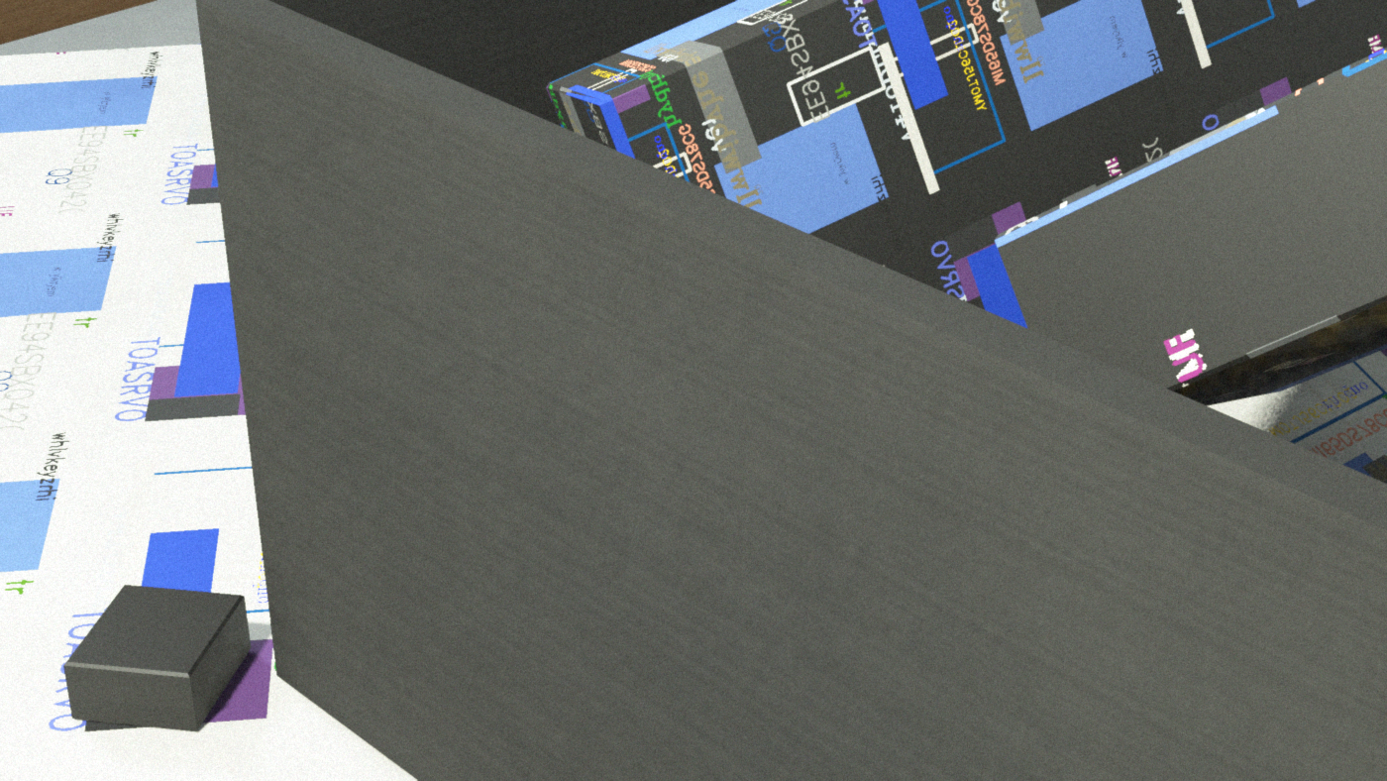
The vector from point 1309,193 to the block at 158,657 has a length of 313 millimeters.
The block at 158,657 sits 636 millimeters from the camera.
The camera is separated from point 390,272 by 549 millimeters.
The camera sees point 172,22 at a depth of 3388 millimeters.
